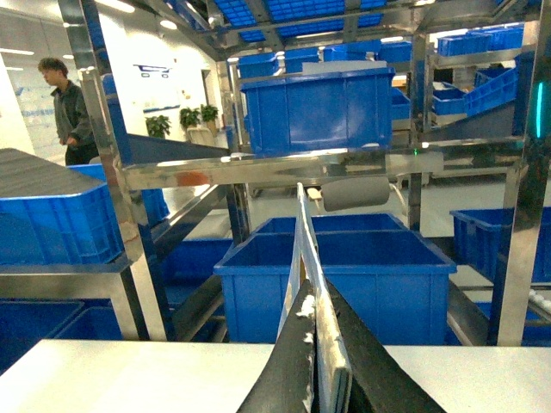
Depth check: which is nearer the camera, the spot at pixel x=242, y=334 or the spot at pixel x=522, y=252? spot at pixel x=522, y=252
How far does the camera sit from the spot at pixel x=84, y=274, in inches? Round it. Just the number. 27
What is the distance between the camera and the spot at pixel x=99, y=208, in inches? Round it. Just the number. 28
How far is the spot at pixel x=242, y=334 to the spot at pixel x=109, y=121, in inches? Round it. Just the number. 19
